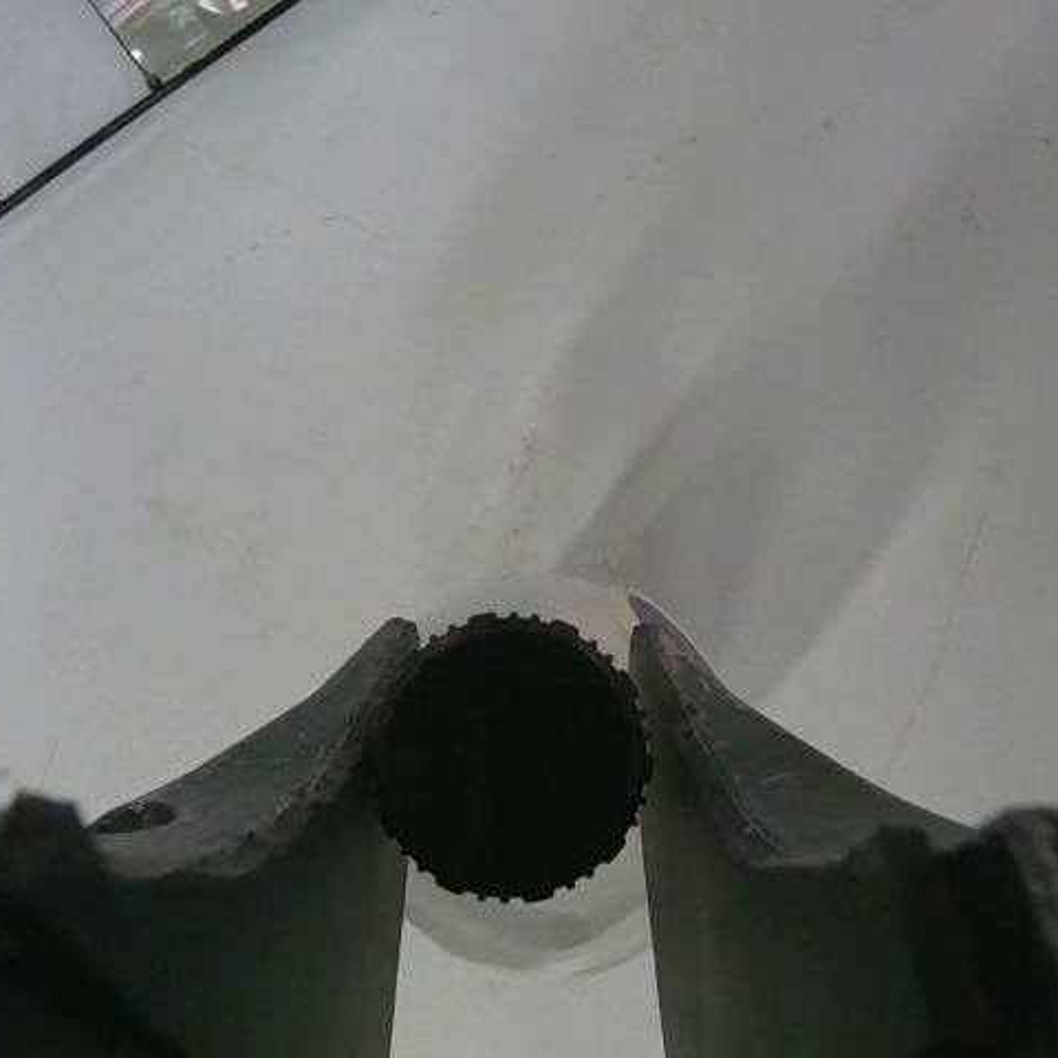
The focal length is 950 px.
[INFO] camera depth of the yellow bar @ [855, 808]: yellow bar not found
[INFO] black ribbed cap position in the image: [512, 761]
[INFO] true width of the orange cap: not visible
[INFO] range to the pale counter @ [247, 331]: 39.4 centimetres
